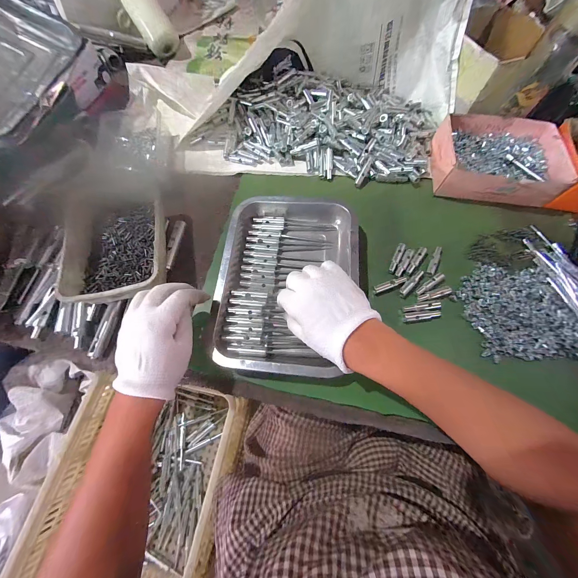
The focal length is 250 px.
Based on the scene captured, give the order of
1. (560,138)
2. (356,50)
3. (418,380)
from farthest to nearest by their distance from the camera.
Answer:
(356,50) > (560,138) > (418,380)

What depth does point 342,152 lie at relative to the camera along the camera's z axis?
44.9cm

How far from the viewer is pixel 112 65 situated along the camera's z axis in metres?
0.549

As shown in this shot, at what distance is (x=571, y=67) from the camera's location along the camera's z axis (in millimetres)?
362

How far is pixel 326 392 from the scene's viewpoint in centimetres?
31.4

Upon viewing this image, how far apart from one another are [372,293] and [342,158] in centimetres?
26.0

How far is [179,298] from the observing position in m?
0.269

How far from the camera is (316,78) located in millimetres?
487

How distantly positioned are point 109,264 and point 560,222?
2.281ft

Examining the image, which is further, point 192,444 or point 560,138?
point 192,444

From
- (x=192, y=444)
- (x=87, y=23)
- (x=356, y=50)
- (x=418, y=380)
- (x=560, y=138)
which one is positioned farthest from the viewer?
(x=192, y=444)

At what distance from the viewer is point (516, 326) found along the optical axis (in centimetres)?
33.3

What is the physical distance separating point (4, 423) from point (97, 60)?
92.1 centimetres

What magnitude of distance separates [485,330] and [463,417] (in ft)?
0.515

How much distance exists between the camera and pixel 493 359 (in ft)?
1.047

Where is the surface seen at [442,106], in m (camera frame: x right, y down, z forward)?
(0.300, -0.357, 0.481)

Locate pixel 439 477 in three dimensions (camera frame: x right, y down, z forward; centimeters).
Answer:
(23.7, 29.6, 38.8)

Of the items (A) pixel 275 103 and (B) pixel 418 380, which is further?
(A) pixel 275 103

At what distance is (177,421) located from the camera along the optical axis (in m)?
0.795

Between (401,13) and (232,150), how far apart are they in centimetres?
37.1

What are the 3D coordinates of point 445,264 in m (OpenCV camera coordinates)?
(0.287, -0.045, 0.450)

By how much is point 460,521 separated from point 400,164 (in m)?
0.532

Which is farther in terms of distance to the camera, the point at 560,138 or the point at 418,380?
the point at 560,138
